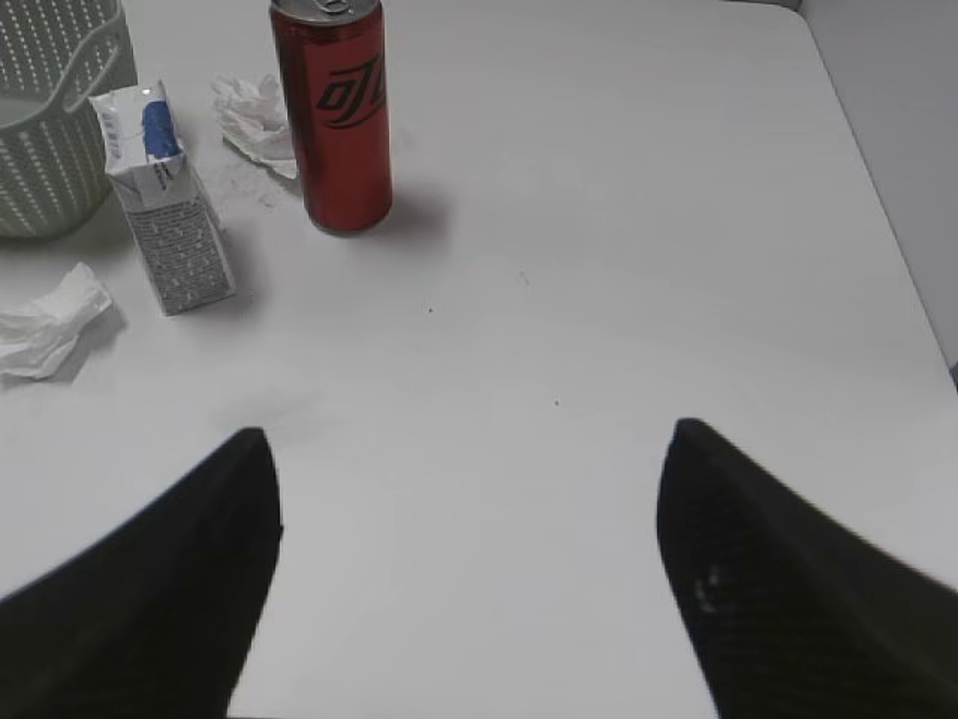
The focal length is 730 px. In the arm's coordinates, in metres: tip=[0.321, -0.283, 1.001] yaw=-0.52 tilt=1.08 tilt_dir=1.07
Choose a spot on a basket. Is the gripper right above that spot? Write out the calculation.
Basket: at (45, 179)
Spot straight below the gripper: below the image
Error right in the image ≈ -0.241 m
Error up in the image ≈ 0.272 m
Image right, in the arm's axes = (cos(yaw), sin(yaw)) = (cos(-0.52), sin(-0.52)) = (0.868, -0.497)
Image up, in the arm's axes = (-sin(yaw), cos(yaw)) = (0.497, 0.868)
Move = error right × image right + error up × image up = -0.241 × (0.868, -0.497) + 0.272 × (0.497, 0.868) = (-0.074, 0.356) m
New position = tip + move = (0.321, -0.283) + (-0.074, 0.356) = (0.247, 0.073) m
Distance to move = √((-0.074)² + 0.356²) = 0.364 m
Lined up (within 0.02 m)? 0.364 ≥ 0.02, so no
